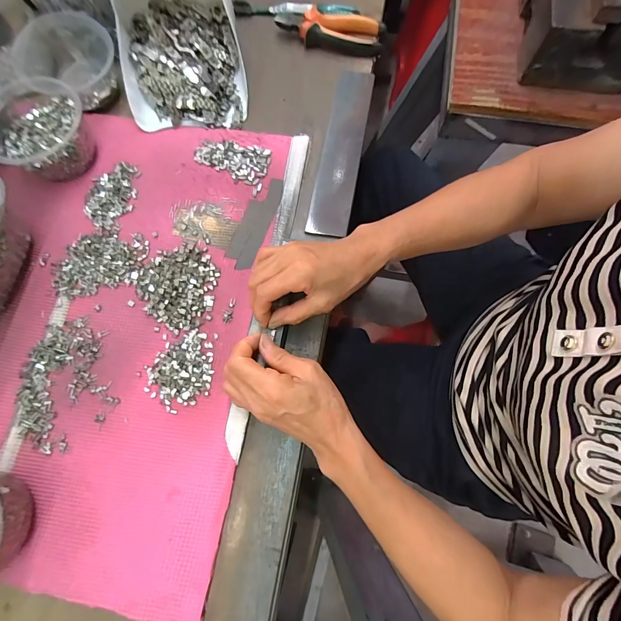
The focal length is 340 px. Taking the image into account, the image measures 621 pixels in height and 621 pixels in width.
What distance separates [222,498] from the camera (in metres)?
0.32

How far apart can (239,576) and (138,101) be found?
1.833 feet

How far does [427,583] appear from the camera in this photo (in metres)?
0.27

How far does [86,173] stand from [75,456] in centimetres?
33.4

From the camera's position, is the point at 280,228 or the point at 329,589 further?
the point at 329,589

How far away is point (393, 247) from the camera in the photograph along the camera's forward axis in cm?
32.4

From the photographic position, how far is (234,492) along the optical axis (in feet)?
1.08

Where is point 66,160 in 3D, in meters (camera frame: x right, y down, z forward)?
(-0.287, -0.176, 0.395)

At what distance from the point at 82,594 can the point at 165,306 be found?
0.894ft

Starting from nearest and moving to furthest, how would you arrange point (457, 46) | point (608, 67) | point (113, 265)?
point (113, 265)
point (608, 67)
point (457, 46)

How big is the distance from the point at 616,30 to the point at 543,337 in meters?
0.43

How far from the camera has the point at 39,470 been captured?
1.092 feet

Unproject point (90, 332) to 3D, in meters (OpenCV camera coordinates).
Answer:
(-0.241, 0.024, 0.369)

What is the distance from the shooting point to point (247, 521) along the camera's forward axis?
0.32 meters

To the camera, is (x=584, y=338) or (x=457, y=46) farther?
(x=457, y=46)

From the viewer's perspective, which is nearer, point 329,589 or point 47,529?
point 47,529

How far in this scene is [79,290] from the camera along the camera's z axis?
381mm

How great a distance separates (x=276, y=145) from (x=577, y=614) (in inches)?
19.59

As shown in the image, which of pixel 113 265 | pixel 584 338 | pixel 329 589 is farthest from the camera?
pixel 329 589

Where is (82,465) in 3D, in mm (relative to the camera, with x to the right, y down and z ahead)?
(-226, 154, 334)

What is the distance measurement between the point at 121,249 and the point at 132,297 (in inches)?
2.46

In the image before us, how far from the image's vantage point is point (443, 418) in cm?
46.8

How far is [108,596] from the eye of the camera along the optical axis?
11.90 inches
